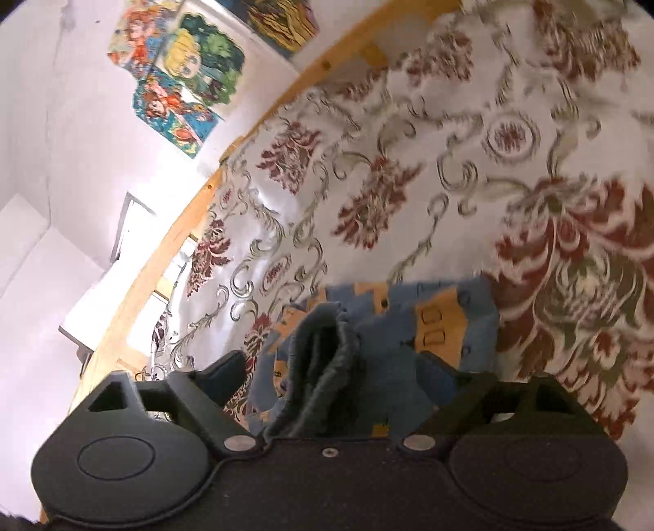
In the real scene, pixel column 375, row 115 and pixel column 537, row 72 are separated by 29.1 cm, point to point.
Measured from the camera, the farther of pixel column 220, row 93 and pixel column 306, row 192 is pixel column 220, row 93.
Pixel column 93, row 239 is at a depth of 170.9 cm.
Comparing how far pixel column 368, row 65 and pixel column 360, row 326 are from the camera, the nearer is pixel column 360, row 326.
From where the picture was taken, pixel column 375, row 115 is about 46.3 cm away.
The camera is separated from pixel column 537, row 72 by 22.3 cm.
